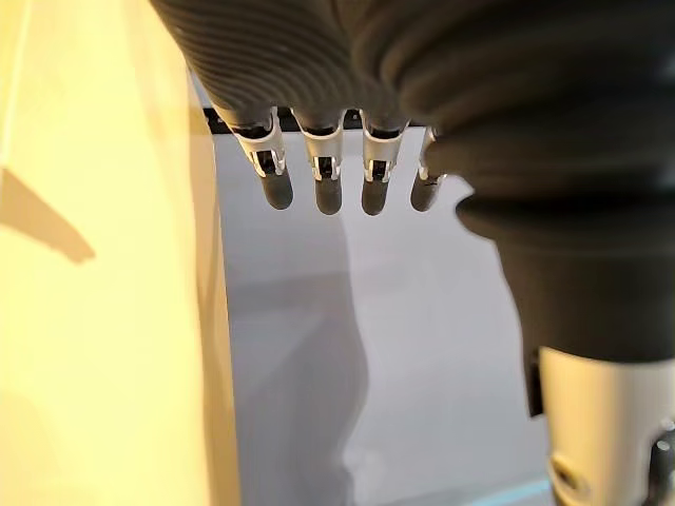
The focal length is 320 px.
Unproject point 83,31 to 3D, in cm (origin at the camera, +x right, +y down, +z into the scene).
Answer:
(-14.5, -12.8, 17.1)

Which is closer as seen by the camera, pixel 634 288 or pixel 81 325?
pixel 634 288

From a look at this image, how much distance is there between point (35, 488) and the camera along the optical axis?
0.336 ft

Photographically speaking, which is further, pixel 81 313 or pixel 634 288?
pixel 81 313

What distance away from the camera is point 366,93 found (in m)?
0.078

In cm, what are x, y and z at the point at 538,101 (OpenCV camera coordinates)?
(2.9, -2.4, 4.7)

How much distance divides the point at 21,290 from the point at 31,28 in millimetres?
108

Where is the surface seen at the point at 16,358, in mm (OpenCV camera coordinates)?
(-111, 32, 105)

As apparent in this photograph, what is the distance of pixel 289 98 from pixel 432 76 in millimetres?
40

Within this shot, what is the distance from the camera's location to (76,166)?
15.3 centimetres

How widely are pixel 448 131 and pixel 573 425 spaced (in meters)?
0.057

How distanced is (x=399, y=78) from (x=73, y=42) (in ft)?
0.639

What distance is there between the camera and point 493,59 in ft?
0.156

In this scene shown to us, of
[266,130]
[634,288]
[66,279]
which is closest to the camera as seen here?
[634,288]

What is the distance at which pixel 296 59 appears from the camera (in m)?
0.068

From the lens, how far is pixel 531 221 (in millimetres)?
51

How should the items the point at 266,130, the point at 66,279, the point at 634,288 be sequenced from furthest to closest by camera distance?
the point at 66,279 → the point at 266,130 → the point at 634,288

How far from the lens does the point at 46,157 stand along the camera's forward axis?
5.21 inches

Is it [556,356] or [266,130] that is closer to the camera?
[556,356]

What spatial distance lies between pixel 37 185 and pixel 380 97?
0.460 feet

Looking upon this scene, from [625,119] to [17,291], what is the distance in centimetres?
16.9

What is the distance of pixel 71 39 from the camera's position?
0.157m

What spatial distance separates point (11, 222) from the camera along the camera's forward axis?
0.110m
